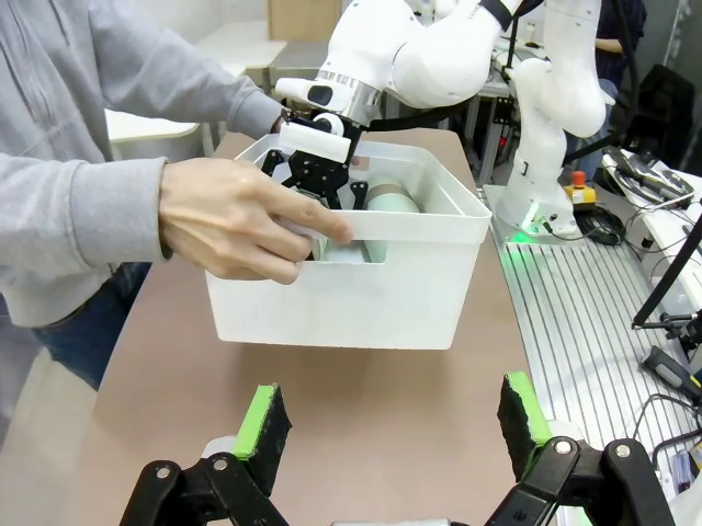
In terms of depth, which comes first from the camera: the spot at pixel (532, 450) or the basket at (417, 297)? The spot at pixel (532, 450) is the nearer one.
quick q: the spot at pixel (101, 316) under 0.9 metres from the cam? yes
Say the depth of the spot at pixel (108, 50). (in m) Around 0.446 metres.
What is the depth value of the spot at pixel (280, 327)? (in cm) Close to 39.7 centimetres.
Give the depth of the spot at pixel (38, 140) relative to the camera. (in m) I'd say 0.372 metres.
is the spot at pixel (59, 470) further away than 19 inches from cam yes
